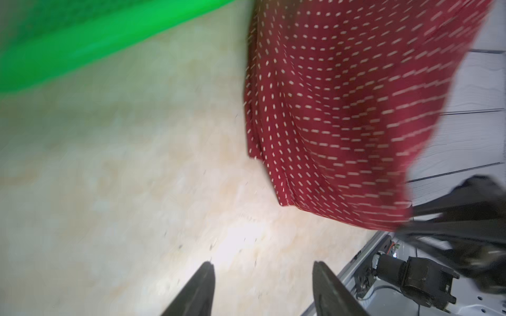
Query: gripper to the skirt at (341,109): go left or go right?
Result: Right
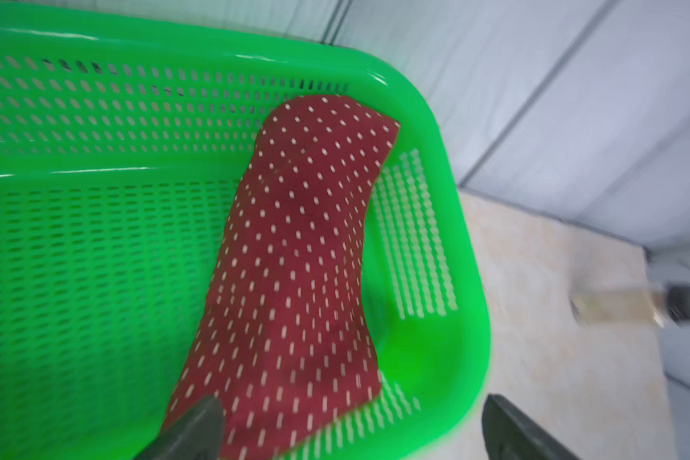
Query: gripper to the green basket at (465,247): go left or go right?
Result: Right
